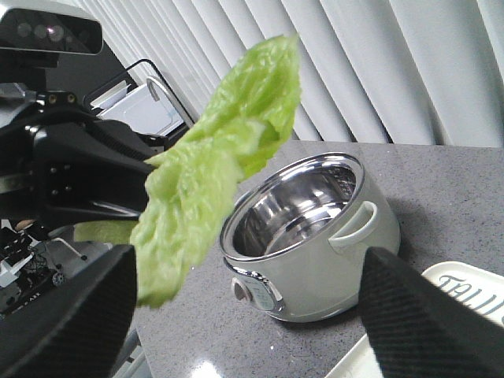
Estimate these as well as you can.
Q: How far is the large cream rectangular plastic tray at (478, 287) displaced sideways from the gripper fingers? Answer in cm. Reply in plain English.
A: Roughly 26.0 centimeters to the right for the large cream rectangular plastic tray at (478, 287).
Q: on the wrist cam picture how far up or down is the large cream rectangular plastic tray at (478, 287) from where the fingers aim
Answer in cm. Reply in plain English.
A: You need 20.6 centimeters down.
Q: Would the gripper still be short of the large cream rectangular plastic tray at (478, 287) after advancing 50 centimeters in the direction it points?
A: No
